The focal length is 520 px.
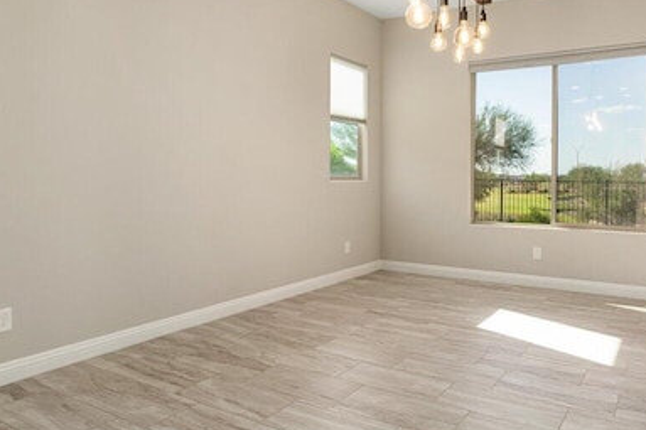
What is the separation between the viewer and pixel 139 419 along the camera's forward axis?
243 cm

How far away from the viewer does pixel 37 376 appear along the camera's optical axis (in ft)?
9.75

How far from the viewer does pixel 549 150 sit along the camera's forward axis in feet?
16.2

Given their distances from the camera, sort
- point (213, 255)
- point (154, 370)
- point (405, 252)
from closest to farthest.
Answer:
point (154, 370) → point (213, 255) → point (405, 252)

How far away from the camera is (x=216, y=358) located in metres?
3.19

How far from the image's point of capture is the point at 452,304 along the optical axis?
436 cm

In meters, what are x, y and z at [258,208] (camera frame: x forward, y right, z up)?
(4.41, -0.52, 0.06)

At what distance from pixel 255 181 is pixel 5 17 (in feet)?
6.67

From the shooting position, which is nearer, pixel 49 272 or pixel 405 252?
pixel 49 272

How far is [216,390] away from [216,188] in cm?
171

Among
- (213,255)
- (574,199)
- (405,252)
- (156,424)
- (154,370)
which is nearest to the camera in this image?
(156,424)

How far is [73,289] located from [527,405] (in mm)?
2549

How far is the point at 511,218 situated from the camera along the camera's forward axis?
5.23m

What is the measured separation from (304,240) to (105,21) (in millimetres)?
2474

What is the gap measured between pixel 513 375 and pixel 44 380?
2.49 m

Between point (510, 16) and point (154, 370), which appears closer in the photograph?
point (154, 370)

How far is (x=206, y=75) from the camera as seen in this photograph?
153 inches

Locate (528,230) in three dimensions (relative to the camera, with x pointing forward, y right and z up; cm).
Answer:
(502, 207, -15)

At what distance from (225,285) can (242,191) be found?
75cm

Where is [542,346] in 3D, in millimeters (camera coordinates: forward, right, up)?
(3217, 1400, -834)

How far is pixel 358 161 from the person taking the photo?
18.9 ft

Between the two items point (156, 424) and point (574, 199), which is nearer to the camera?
point (156, 424)

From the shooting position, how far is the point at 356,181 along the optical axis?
18.4 ft
